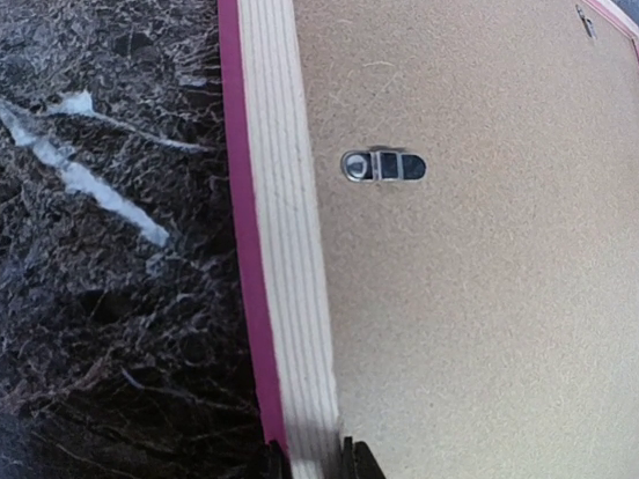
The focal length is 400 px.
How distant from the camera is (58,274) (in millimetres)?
79

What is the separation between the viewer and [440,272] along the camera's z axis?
0.119 metres

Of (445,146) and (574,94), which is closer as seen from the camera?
(445,146)

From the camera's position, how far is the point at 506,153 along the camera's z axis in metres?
0.136

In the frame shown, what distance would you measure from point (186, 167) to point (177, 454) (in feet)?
0.244

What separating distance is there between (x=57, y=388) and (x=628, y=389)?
11.21 inches

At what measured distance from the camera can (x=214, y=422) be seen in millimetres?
94

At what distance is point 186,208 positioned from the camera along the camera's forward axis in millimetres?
93

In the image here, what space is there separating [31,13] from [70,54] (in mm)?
19

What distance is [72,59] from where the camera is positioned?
8.0 cm

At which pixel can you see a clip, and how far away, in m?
[383,166], 0.111 m

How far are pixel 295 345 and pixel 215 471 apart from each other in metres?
0.047

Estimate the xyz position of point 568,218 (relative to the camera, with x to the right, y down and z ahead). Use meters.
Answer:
(0.108, -0.010, 0.149)

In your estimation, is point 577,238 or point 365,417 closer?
point 365,417

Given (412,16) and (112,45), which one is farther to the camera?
(412,16)

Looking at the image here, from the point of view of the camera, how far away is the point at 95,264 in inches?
3.27

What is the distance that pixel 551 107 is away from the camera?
0.151 m

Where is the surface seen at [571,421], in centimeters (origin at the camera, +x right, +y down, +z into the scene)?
(12.4, 8.7, 15.3)
